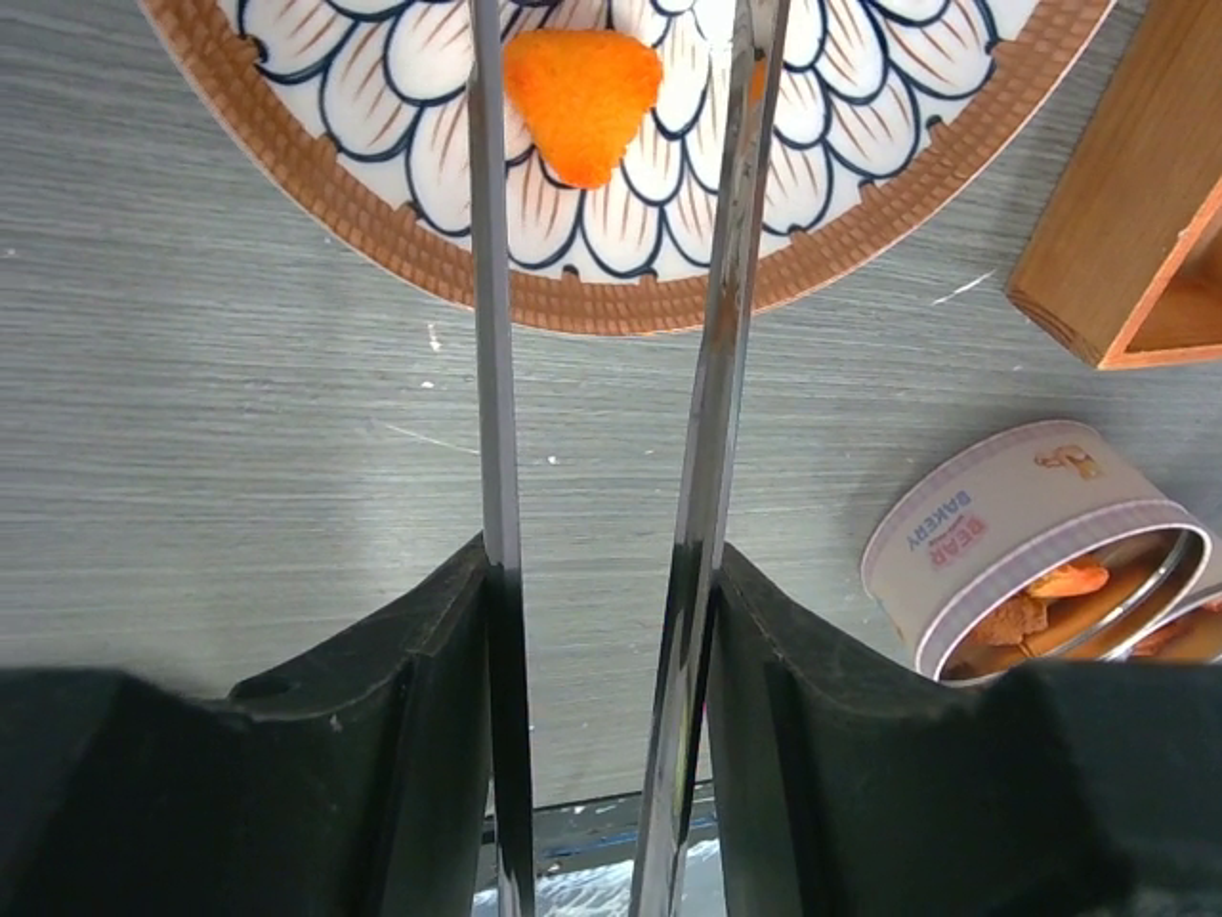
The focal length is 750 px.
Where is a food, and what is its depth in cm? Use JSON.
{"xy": [583, 86], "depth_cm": 16.2}
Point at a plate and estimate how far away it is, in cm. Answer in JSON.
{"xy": [340, 94], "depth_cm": 15.1}
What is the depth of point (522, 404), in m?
0.248
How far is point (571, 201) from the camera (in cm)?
18.7
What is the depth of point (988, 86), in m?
0.182
